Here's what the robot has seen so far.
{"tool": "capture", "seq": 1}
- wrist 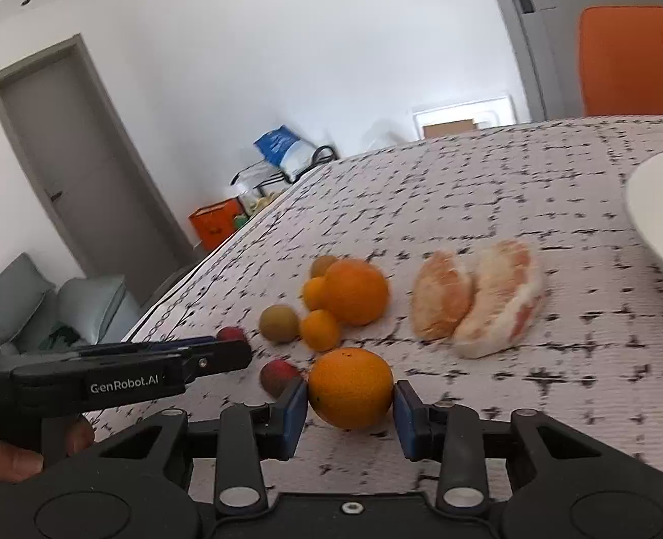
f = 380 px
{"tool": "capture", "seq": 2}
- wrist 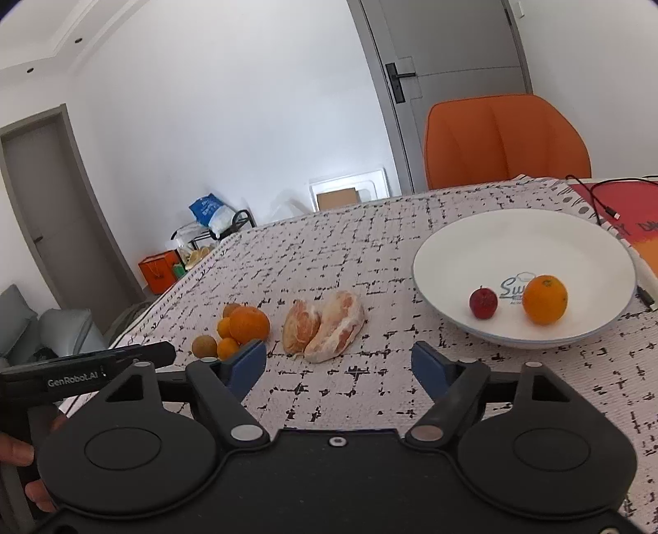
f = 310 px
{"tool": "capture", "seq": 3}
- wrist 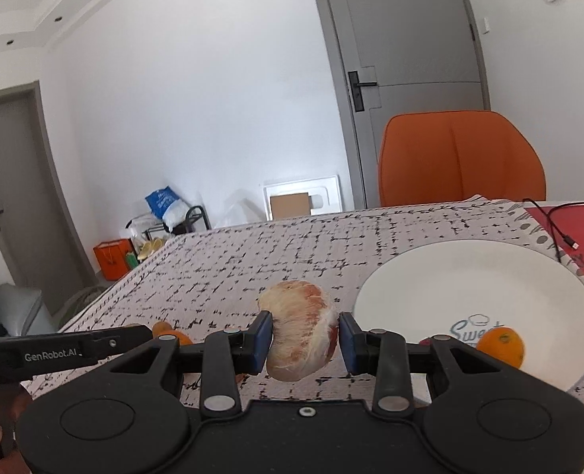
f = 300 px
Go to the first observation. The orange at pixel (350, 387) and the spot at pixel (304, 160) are 1883 millimeters apart.
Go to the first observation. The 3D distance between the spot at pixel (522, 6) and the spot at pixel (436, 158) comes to 1321 millimeters.
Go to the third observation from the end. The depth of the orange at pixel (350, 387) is 127 millimeters.
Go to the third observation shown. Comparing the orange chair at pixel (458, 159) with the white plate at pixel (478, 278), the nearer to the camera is the white plate.
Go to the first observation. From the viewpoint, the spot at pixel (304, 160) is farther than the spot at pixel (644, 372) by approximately 1786 millimeters.
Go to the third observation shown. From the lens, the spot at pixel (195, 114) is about 1744 millimeters away.
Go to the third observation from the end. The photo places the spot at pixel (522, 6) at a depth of 1118 millimeters.
